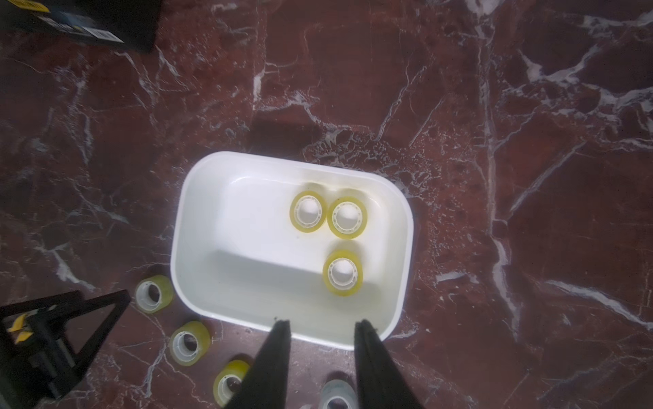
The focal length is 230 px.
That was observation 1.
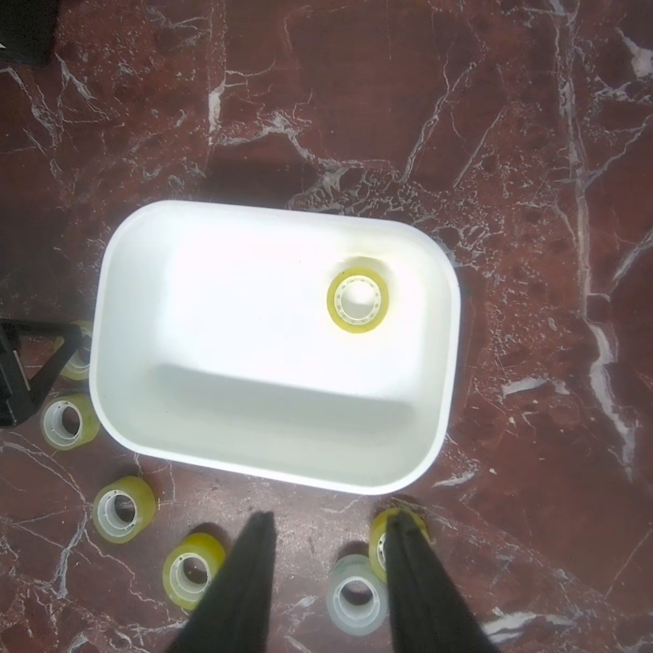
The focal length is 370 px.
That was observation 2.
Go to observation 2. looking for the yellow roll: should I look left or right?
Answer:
Left.
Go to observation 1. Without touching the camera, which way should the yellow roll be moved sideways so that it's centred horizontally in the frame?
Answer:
Right.
